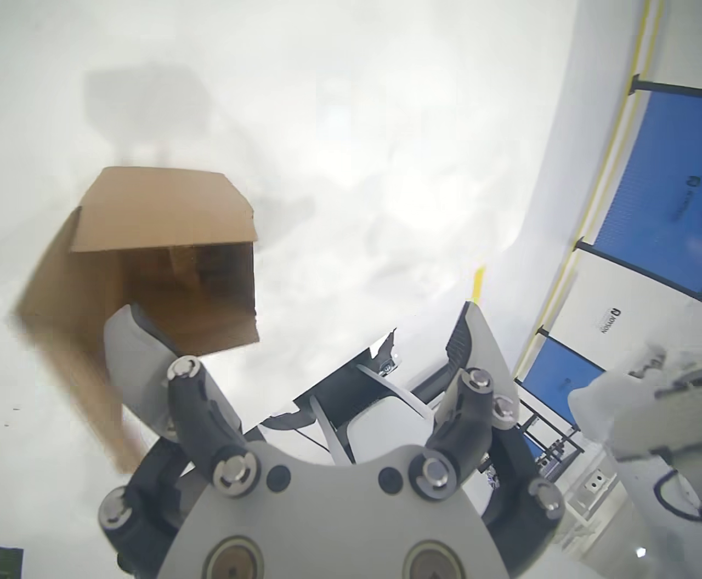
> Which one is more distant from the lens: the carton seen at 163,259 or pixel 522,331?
Pixel 522,331.
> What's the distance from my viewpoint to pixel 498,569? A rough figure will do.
0.04 meters.
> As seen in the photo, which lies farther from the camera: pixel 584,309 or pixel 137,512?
Pixel 584,309.
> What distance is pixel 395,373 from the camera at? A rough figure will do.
2.01 meters.
